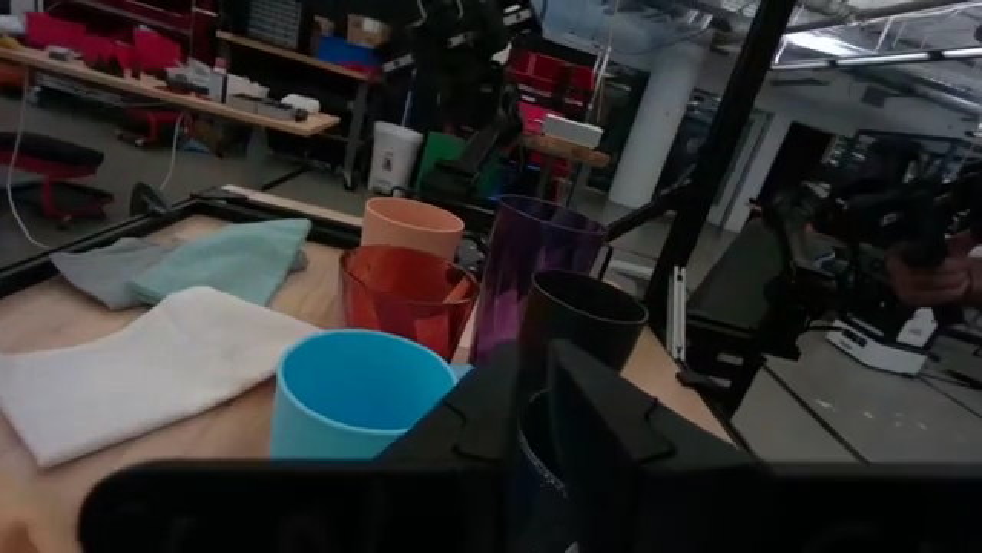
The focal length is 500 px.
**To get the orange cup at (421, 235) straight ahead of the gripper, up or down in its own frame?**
Down.

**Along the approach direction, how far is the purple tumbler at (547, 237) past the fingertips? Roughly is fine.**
26cm.

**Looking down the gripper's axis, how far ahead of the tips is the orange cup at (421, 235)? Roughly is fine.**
25cm.

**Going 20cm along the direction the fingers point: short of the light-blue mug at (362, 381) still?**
No.

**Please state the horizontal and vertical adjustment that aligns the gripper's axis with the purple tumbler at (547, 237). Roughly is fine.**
Right 3cm; down 4cm.

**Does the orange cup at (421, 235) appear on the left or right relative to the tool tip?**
Left.

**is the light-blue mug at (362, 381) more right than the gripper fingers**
No.

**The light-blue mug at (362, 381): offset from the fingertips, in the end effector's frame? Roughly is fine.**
Left 9cm; down 9cm; forward 15cm.

